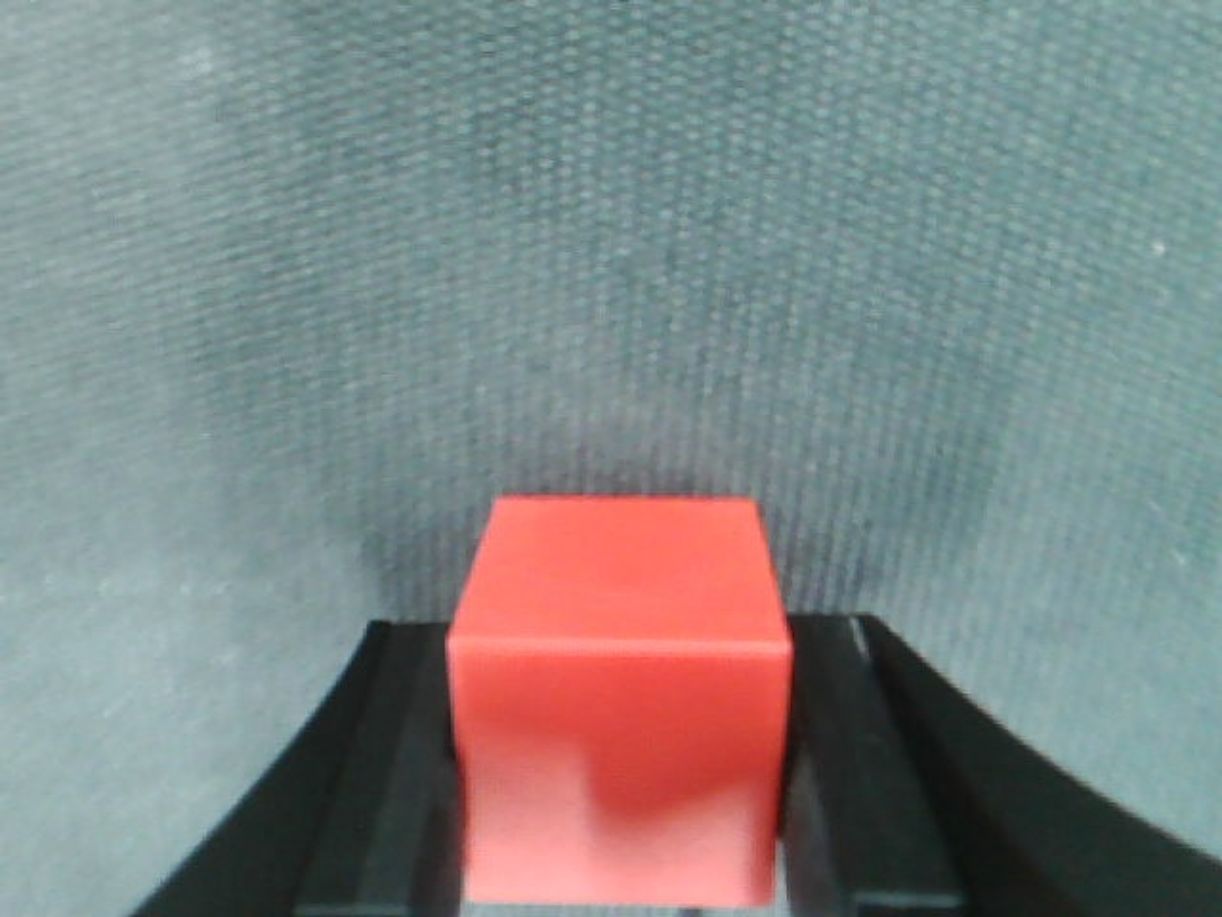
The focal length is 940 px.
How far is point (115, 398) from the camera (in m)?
0.122
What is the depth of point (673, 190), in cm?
10.9
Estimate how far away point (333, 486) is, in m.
0.125
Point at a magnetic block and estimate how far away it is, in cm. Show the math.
Pixel: (621, 654)
Opposite edges: (454, 697), (788, 704)
Apparent size = √((788 − 454)² + (704 − 697)²) = 334 px
Real size ≈ 3.3 cm
Depth = focal length × real size ÷ apparent size = 940 × 3.3 ÷ 334 = 9.3 cm
